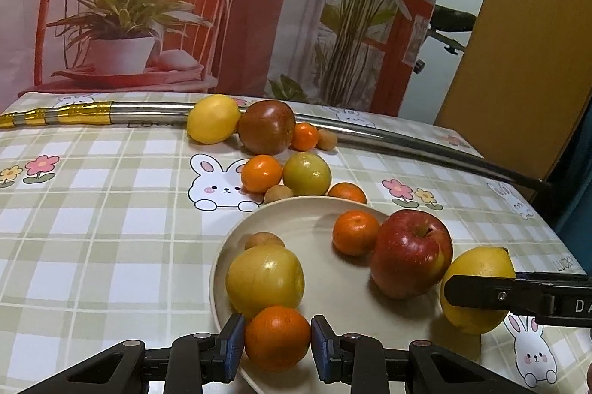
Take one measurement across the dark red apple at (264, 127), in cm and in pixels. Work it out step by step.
Physical span ≈ 6.4 cm
Edge pixels: (236, 127), (295, 127)
Apparent span = 295 - 236 = 59 px
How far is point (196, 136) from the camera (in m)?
0.323
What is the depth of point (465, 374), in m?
0.074
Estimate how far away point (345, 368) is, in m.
0.098
